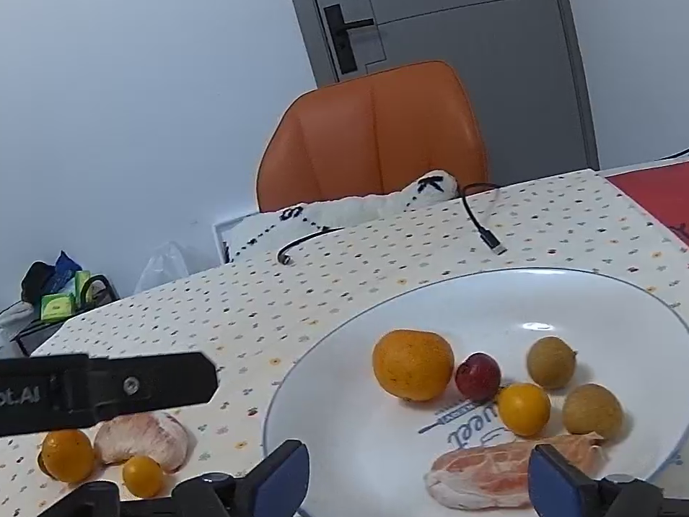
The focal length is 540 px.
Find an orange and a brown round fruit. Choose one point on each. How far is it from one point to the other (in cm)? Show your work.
Orange: pixel (414, 363), depth ≈ 27.0 cm
Brown round fruit: pixel (590, 409), depth ≈ 22.2 cm
Difference in the image plane ≈ 7.8 cm
Depth difference = 27.0 - 22.2 = 4.8 cm
Straight-line distance = √(difference in the image plane² + depth difference²) = √(7.8² + 4.8²) = 9.2 cm
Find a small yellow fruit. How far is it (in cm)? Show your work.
Position in the image: (522, 406)
Edge pixels: (498, 410), (550, 410)
Apparent size = 550 - 498 = 52 px
Actual size ≈ 2.4 cm
Depth = focal length · actual size / apparent size = 540 · 2.4 / 52 = 24.9 cm
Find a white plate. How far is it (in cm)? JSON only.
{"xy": [374, 445], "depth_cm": 27.1}
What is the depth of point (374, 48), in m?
1.589
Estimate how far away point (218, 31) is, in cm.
151.4
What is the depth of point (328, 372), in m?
0.297
